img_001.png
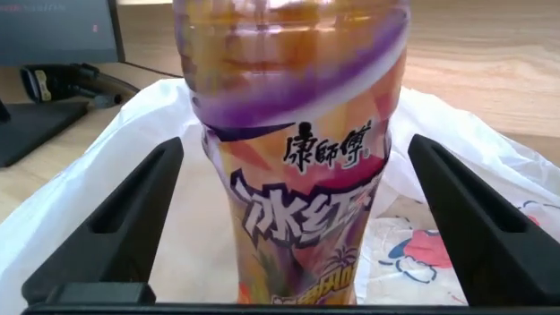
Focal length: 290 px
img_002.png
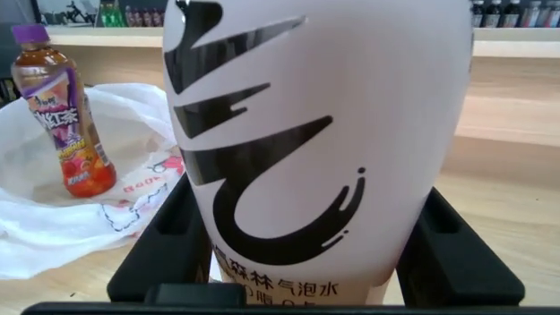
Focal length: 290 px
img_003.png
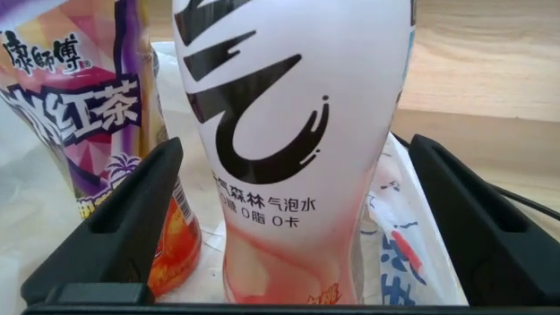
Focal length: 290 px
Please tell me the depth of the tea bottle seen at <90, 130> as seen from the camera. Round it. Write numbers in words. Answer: five inches
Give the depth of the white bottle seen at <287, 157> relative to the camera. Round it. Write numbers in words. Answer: three inches
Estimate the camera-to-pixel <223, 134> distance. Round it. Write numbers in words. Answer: three inches
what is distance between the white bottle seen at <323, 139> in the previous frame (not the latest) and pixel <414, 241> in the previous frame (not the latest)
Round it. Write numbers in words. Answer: two inches
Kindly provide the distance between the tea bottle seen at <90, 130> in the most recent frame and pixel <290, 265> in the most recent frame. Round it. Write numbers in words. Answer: four inches
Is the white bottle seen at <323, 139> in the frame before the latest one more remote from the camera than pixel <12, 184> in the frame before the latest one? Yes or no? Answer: no
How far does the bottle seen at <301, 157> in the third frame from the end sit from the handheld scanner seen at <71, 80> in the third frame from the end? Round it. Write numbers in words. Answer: twenty-three inches
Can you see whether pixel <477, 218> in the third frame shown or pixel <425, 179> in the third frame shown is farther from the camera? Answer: pixel <425, 179> in the third frame shown
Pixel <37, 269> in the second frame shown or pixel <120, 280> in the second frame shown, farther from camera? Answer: pixel <37, 269> in the second frame shown
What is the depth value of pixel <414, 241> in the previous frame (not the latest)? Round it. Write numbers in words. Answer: three inches
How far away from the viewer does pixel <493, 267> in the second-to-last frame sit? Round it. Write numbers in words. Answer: three inches
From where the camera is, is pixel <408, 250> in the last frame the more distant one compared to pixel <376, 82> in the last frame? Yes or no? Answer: yes
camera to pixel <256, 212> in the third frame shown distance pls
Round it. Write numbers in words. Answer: three inches
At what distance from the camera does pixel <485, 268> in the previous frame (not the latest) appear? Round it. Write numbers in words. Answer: three inches
